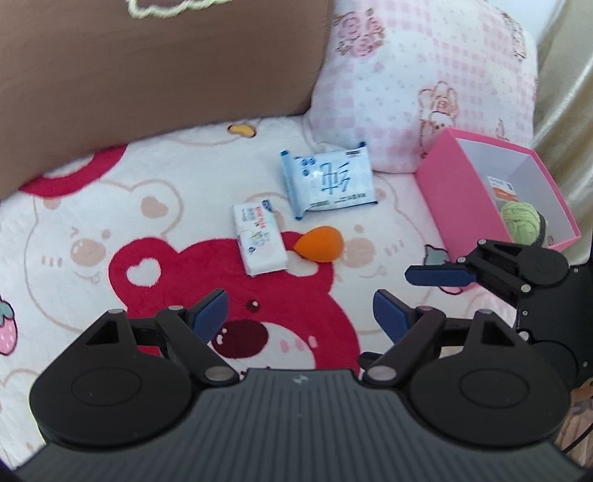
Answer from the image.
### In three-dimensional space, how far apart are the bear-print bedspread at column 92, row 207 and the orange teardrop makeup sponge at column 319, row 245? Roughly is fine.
275 millimeters.

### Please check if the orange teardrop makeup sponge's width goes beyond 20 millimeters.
Yes.

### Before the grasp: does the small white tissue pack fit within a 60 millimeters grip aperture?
Yes.

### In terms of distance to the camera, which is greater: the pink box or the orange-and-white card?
The orange-and-white card.

